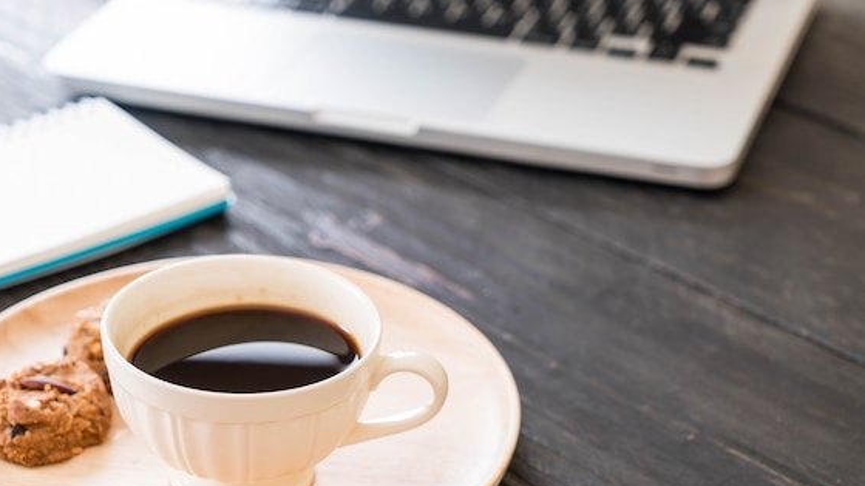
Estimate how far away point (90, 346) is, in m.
0.75
